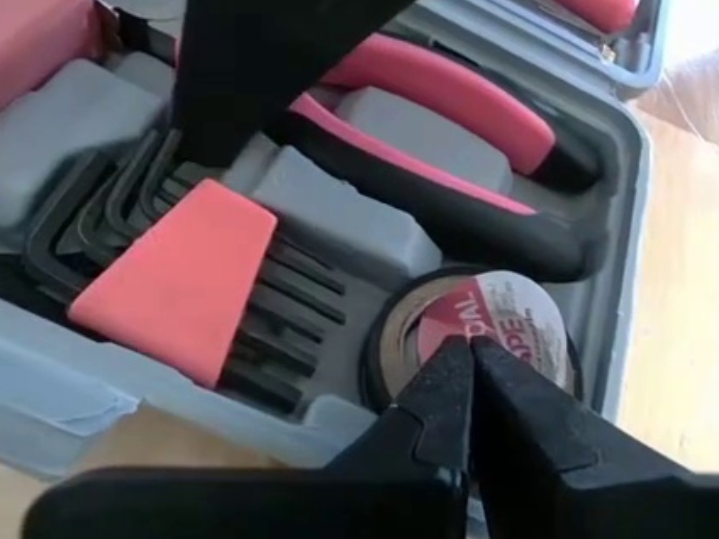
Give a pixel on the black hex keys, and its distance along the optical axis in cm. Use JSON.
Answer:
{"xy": [160, 173], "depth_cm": 11.9}

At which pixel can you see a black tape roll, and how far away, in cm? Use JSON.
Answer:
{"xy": [507, 324], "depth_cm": 10.9}

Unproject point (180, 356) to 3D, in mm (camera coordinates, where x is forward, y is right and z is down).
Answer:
(99, -31, 15)

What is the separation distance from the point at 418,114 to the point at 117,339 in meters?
0.09

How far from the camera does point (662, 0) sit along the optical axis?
0.20 m

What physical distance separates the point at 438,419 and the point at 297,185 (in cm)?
6.8

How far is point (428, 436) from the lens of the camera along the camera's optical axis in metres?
0.07

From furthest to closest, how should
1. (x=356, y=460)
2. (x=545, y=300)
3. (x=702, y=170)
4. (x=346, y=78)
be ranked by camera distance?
(x=702, y=170) > (x=346, y=78) > (x=545, y=300) > (x=356, y=460)

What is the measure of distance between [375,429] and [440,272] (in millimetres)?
56

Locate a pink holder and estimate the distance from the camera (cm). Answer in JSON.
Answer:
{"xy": [177, 273], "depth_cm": 10.6}

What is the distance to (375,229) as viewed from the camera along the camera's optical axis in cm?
12.1

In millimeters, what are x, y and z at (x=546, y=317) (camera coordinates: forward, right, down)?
(110, 39, 10)

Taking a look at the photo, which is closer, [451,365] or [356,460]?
[356,460]

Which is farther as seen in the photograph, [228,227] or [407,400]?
[228,227]

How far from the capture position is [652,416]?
0.13 metres

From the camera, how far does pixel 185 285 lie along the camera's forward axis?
106 millimetres

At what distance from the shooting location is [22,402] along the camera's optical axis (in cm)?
9.4

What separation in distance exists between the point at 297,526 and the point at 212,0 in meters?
0.10

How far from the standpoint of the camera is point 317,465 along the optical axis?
0.10 metres

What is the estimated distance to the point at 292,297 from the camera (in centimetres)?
11.6
